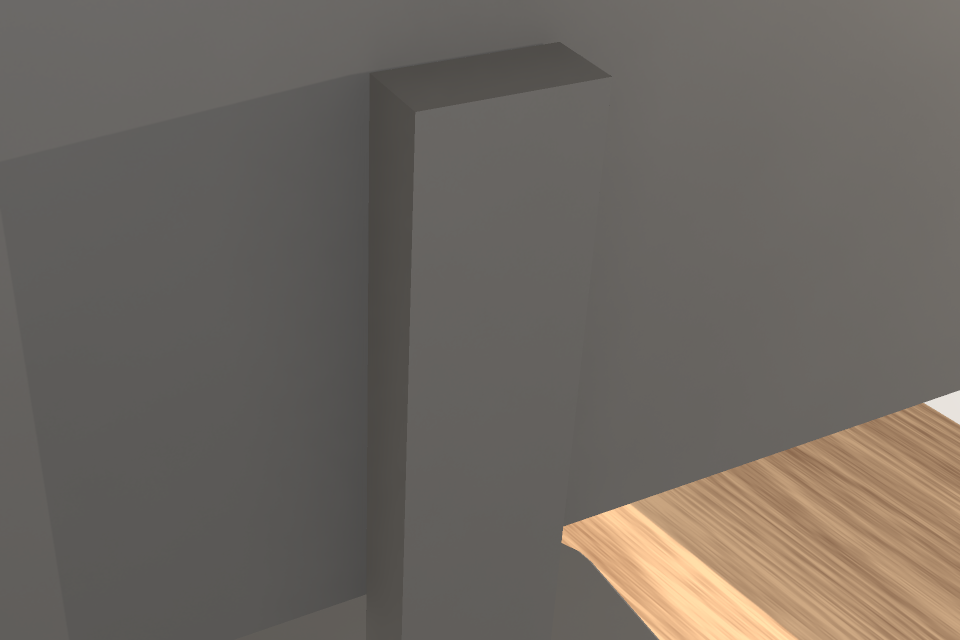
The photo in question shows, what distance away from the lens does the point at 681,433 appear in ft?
1.542

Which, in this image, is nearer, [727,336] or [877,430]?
[727,336]

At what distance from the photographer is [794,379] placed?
48.6 centimetres

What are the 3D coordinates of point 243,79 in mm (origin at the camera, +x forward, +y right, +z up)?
(321, -56, 57)

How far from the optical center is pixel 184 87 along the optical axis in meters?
0.314

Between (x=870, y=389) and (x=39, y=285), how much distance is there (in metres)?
0.317

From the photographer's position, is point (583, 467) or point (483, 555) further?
point (583, 467)

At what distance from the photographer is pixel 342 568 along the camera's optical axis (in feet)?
1.381

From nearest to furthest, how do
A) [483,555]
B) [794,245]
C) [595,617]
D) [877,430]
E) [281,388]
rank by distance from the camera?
1. [281,388]
2. [483,555]
3. [794,245]
4. [595,617]
5. [877,430]

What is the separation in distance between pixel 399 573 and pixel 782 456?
0.322m

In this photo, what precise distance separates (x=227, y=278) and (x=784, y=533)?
0.359m

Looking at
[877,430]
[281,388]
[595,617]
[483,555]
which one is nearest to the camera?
[281,388]

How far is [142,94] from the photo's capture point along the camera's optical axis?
0.310 meters

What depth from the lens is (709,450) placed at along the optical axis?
48.3 cm

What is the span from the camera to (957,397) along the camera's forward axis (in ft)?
3.290

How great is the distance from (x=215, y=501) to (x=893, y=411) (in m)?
0.277

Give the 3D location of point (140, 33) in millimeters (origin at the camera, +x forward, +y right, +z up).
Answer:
(303, -75, 64)

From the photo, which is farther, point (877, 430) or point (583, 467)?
point (877, 430)

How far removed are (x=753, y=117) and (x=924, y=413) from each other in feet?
1.144

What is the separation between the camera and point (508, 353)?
372 millimetres

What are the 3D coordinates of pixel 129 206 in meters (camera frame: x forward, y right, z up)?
(0.323, -0.083, 0.027)

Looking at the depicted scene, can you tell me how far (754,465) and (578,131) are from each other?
1.171 ft

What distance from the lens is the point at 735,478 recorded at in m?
0.654
